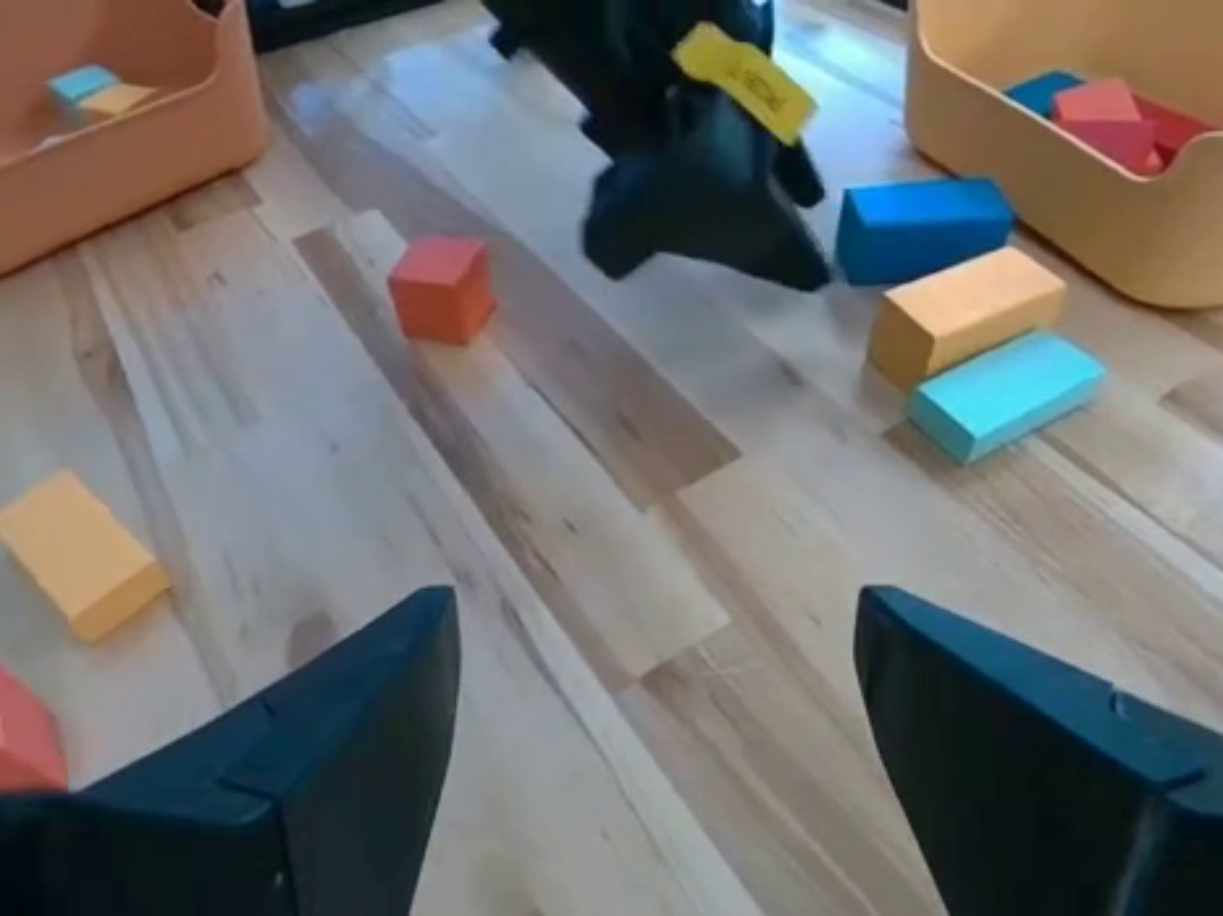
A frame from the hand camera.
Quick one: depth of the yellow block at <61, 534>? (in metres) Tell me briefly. Roughly 0.269 metres from the viewpoint.
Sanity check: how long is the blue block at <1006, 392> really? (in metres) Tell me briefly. 0.064 metres, roughly.
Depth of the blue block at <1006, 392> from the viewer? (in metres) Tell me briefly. It's 0.287 metres away.
